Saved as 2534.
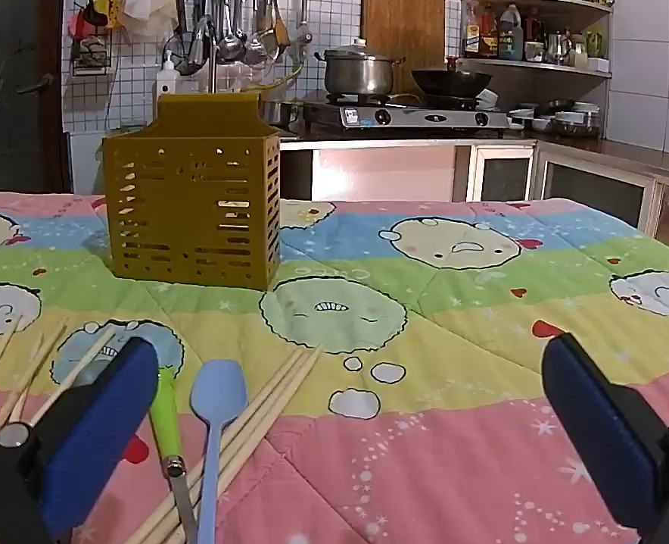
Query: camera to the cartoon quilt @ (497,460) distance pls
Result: 0.21 m
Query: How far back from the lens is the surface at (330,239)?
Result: 0.51 m
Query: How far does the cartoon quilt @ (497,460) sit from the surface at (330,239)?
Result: 0.34 m
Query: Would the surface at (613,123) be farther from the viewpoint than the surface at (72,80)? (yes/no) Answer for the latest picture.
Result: yes
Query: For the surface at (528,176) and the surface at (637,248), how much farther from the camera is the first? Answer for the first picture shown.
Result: 1.25 m
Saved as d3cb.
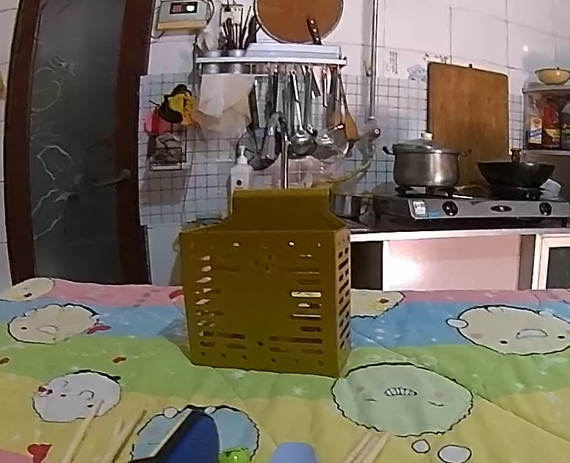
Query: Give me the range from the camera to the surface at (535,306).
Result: 0.50 m
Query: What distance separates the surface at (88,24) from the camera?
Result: 1.65 m
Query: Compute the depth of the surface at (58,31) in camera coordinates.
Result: 1.64 m
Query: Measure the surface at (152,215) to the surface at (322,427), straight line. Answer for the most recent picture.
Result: 1.59 m
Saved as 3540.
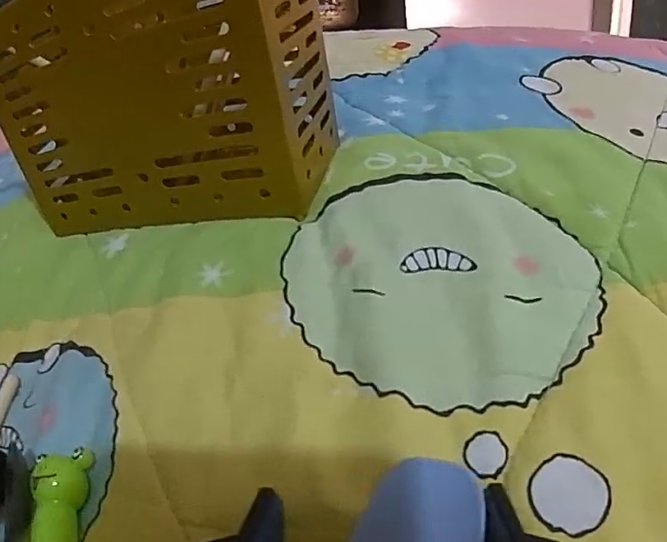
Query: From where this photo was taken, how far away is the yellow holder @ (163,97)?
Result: 0.19 m
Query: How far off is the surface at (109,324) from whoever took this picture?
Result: 0.18 m
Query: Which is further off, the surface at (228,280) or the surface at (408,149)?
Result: the surface at (408,149)
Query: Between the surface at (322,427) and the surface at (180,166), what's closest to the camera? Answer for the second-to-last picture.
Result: the surface at (322,427)
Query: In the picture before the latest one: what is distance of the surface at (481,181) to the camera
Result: 1.75 m
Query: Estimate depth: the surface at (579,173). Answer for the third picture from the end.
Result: 1.47 m
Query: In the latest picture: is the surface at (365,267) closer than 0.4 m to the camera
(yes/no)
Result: yes
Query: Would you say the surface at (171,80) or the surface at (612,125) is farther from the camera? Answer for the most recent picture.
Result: the surface at (612,125)
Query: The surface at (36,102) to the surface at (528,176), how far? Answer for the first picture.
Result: 1.92 m
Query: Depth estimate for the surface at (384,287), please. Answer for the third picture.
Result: 0.17 m
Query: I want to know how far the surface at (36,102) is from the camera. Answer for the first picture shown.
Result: 1.41 m
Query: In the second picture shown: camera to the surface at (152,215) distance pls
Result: 1.77 m
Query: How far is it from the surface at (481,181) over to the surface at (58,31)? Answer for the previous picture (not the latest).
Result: 1.93 m
